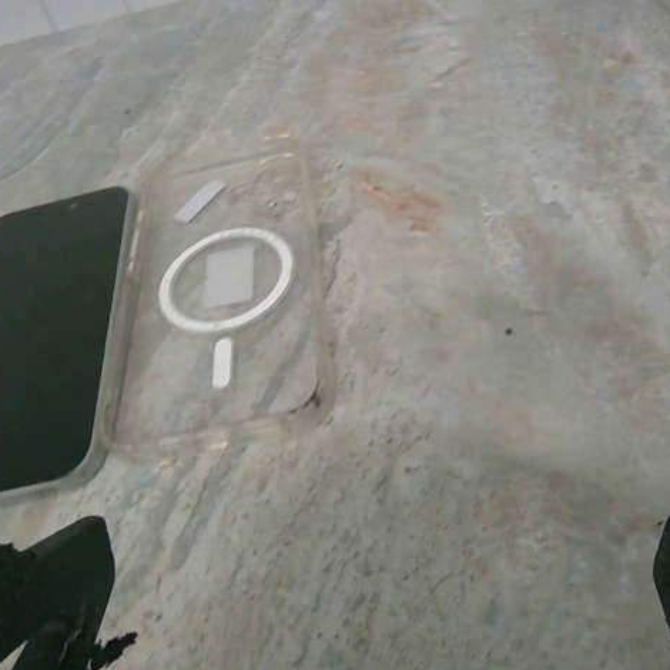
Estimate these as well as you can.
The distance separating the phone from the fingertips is 17cm.
